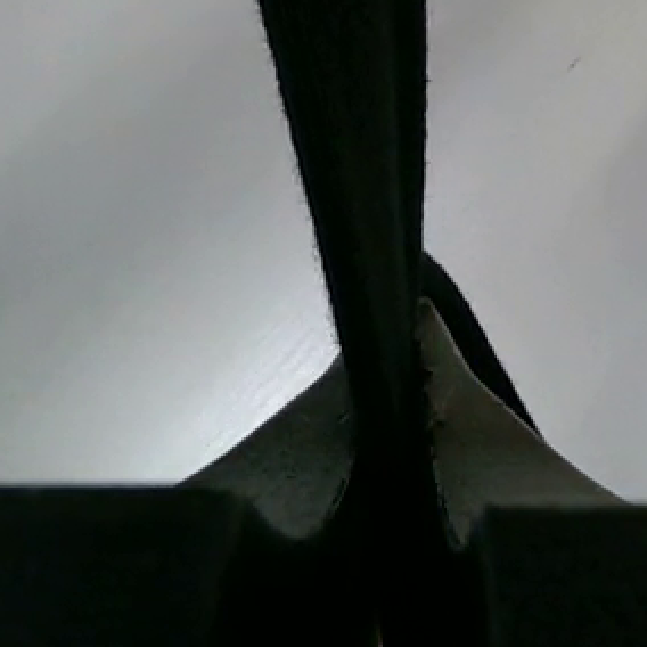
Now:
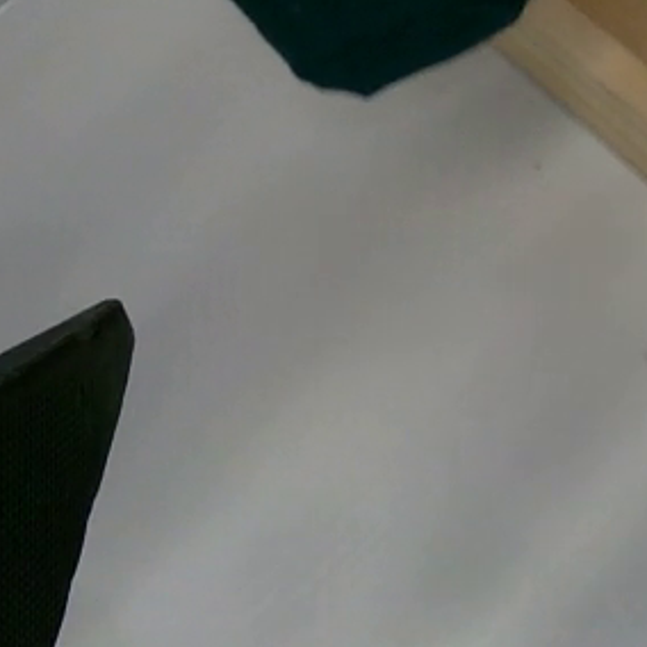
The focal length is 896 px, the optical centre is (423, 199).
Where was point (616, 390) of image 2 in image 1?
[541, 98]
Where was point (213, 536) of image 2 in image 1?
[142, 296]
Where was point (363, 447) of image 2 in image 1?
[289, 191]
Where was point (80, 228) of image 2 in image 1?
[17, 47]
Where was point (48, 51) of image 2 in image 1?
out of view
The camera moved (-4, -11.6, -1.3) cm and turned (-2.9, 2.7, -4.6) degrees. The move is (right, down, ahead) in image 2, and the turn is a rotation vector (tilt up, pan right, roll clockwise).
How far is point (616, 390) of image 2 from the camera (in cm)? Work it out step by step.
In image 1: (541, 98)
Lens distortion: small
Corrected for the turn = (541, 98) rotated by (2.9, -2.7, 4.6) degrees = (508, 61)
Shift in y = 61 - 390 = -329 px
Pixels from centre = 61 - 199 = -138 px
Depth = (focal length · move down - pixels from centre · move ahead) / shift = (896 · (-11.6) - (-138) · (-1.3)) / (-329) = (-10393.6 - 179.4) / (-329) = -10573 / (-329) = 32.1 cm
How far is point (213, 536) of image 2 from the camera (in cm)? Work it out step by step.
In image 1: (142, 296)
Lens distortion: small
Corrected for the turn = (142, 296) rotated by (2.9, -2.7, 4.6) degrees = (91, 227)
Shift in y = 227 - 536 = -309 px
Pixels from centre = 227 - 199 = 28 px
Depth = (focal length · move down - pixels from centre · move ahead) / shift = (896 · (-11.6) - 28 · (-1.3)) / (-309) = (-10393.6 - (-36.4)) / (-309) = -10357.2 / (-309) = 33.5 cm
